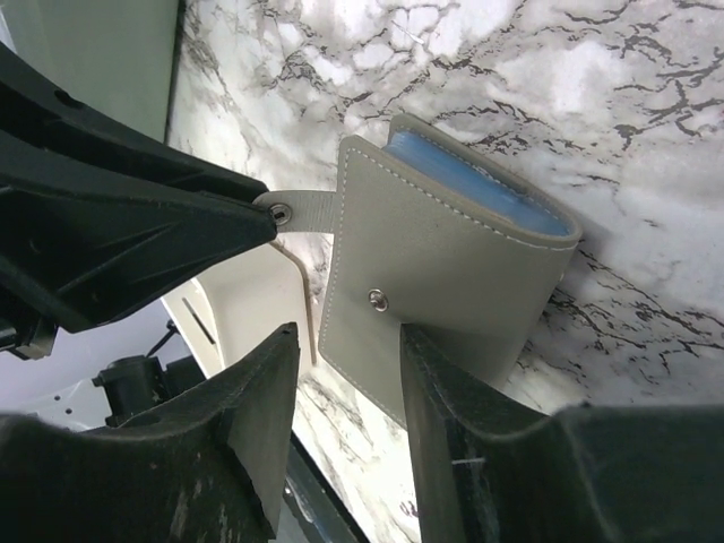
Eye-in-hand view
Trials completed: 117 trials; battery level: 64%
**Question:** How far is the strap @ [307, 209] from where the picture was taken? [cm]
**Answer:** Roughly 17.7 cm.

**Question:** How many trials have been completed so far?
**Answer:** So far, 117 trials have been completed.

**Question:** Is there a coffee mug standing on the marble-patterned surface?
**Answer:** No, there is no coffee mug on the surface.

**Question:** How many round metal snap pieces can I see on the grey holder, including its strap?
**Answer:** There are two round metal snap pieces in view.

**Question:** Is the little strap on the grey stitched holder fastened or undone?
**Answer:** The strap is undone, sticking out to the side of the holder.

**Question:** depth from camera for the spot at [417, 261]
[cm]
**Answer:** It's roughly 13.1 cm from the lens.

